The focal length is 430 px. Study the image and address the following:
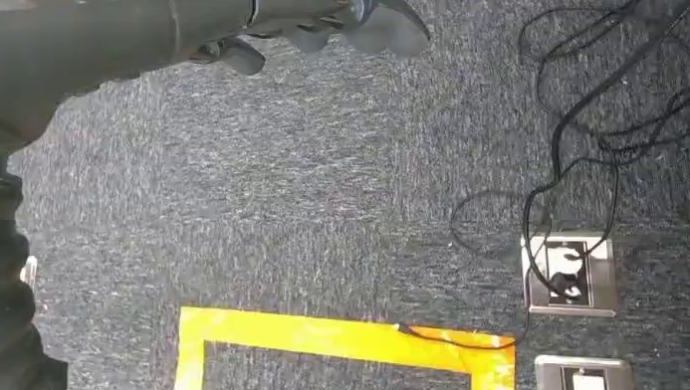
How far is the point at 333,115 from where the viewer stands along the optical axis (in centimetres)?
75.4

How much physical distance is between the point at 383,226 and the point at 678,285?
0.393m

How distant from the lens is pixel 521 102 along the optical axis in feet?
2.151

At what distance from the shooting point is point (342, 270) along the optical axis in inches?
27.88

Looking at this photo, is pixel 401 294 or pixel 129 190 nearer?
pixel 401 294

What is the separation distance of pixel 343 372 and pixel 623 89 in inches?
23.27

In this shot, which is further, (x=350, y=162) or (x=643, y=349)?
(x=350, y=162)

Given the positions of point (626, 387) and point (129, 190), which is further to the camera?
point (129, 190)

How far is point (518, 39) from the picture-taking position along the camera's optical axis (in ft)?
2.194

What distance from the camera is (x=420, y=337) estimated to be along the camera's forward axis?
25.82 inches

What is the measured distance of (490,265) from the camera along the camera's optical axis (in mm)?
639

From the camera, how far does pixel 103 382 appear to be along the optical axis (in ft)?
2.769

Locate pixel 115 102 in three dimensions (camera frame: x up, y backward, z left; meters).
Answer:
(0.207, -0.926, 0.515)

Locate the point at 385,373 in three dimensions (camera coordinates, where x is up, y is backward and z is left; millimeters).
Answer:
(-277, -665, -62)

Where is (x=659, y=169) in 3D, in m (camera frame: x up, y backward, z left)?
(0.034, -0.585, -0.419)

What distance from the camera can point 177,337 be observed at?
79.4 centimetres

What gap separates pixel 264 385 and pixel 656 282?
60.3 centimetres

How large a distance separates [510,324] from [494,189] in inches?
7.74

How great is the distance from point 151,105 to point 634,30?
2.851ft

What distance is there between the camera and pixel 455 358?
2.088 feet

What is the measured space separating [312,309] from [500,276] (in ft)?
0.991
